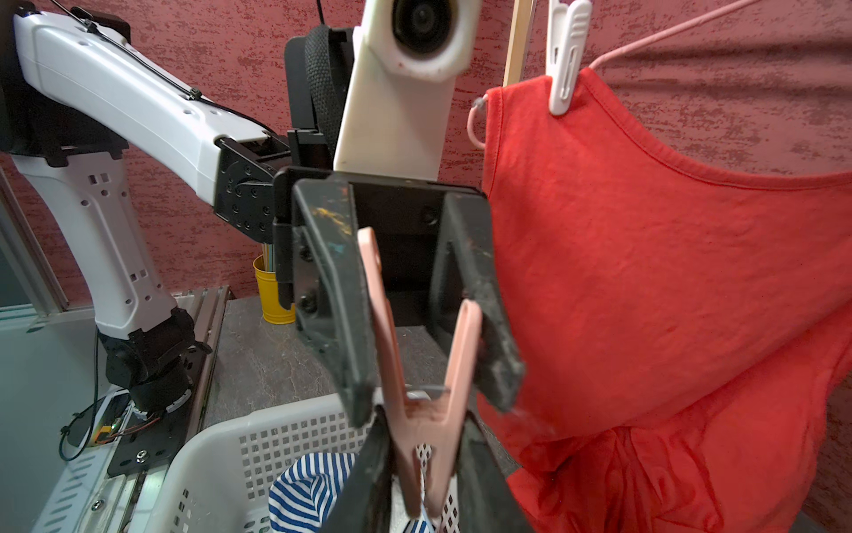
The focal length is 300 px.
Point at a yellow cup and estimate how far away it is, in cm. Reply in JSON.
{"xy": [270, 312], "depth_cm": 61.2}
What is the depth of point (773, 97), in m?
0.377
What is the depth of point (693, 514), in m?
0.314
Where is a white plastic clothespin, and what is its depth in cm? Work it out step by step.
Position in the image: (569, 19)
Edge pixels: (546, 56), (581, 58)
Size in pixels = √((581 - 546)² + (58 - 56)²) = 35 px
True size ≈ 2.1 cm
Distance = focal length × true size / size in pixels = 300 × 2.1 / 35 = 18.0 cm
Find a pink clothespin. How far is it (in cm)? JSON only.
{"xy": [421, 420], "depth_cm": 8.1}
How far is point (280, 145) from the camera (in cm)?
24.4
